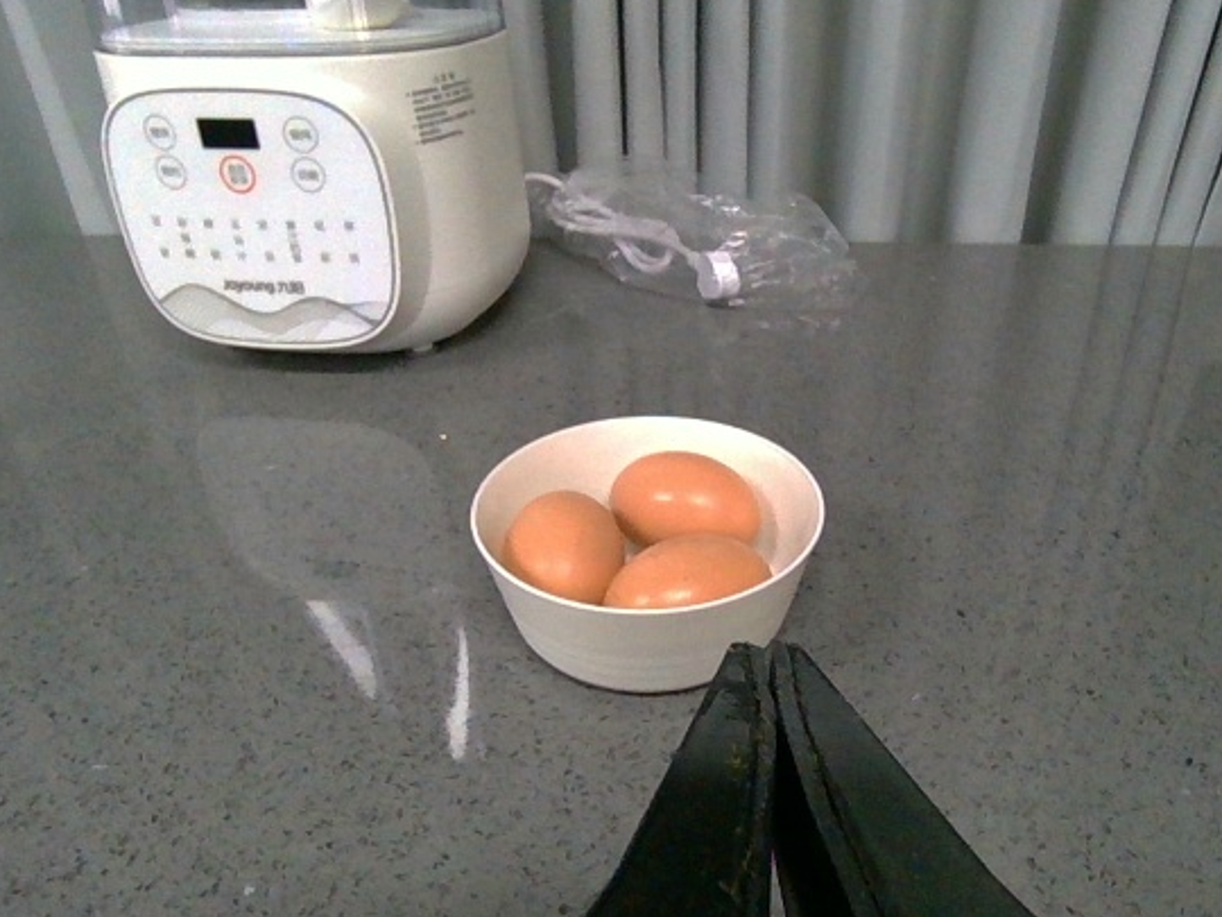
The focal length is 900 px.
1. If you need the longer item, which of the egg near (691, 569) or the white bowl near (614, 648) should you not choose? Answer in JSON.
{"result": "the egg"}
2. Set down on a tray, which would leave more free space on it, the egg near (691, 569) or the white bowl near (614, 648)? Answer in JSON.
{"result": "the egg"}
